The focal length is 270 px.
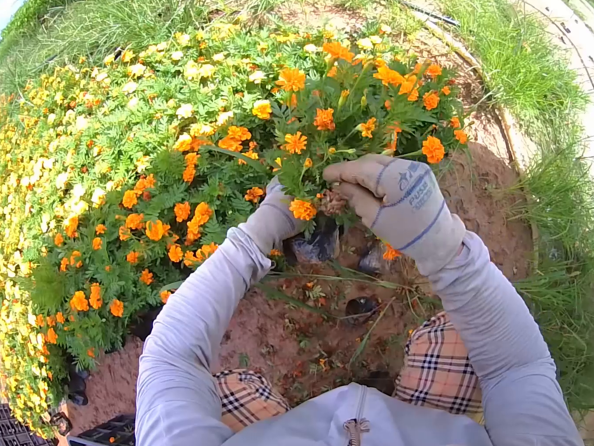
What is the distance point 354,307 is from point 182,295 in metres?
0.43

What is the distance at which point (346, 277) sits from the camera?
2.152ft

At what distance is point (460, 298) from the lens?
0.699ft

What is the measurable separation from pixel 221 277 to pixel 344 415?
8.40 inches

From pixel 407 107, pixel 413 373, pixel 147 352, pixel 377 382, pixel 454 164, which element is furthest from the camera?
pixel 454 164

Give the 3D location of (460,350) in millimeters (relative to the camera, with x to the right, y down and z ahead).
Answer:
(214, 166, 280)

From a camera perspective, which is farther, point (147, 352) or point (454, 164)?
point (454, 164)

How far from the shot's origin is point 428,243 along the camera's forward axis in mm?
202

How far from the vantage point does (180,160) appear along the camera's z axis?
1.570 ft

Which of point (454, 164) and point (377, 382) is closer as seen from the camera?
point (377, 382)

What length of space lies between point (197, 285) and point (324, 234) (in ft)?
0.59

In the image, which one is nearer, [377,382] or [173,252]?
[173,252]

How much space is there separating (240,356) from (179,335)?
0.43 m

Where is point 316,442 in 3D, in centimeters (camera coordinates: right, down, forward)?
(1.4, 21.8, 20.4)

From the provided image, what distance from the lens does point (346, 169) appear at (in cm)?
22.6

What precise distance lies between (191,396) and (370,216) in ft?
0.82

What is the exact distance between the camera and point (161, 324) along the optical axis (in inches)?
10.89

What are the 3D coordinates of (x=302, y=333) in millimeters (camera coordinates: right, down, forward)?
(11, 272, 635)

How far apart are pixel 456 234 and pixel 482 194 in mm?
672

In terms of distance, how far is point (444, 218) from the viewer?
0.689 feet

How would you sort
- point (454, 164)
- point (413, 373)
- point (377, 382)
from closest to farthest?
point (413, 373), point (377, 382), point (454, 164)

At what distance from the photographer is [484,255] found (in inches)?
8.02

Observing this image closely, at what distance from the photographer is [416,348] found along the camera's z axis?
13.51 inches
